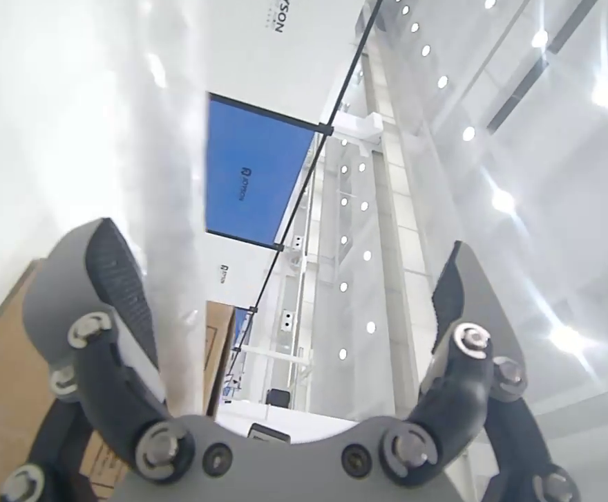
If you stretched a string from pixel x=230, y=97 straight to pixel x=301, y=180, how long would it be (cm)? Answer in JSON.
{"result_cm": 93.8}
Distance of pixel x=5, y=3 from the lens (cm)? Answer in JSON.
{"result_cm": 15.0}
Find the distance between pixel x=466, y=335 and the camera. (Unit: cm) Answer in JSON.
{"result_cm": 8.6}
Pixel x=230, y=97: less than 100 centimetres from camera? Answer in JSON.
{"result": false}
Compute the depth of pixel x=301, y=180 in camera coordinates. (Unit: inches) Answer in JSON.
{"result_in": 113.7}
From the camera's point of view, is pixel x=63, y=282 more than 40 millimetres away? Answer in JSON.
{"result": true}
